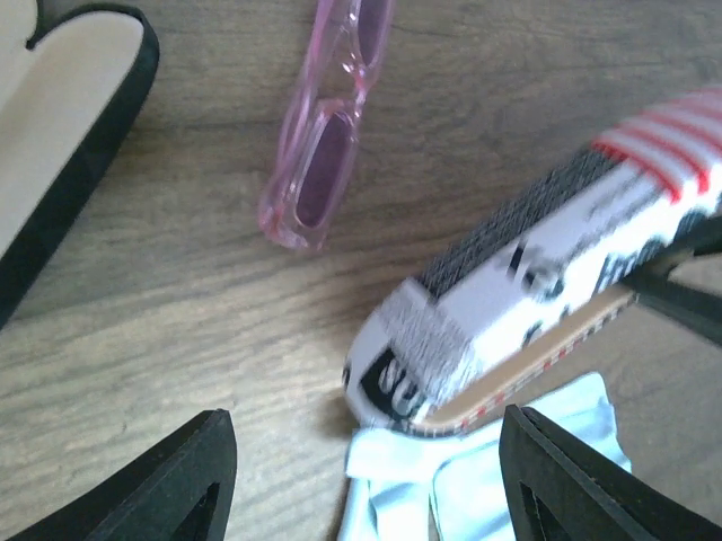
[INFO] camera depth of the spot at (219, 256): 19.4 cm
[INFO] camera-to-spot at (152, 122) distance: 18.1 cm
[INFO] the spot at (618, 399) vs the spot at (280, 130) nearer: The spot at (280, 130)
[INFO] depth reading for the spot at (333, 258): 21.3 cm
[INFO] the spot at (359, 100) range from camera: 20.1 cm
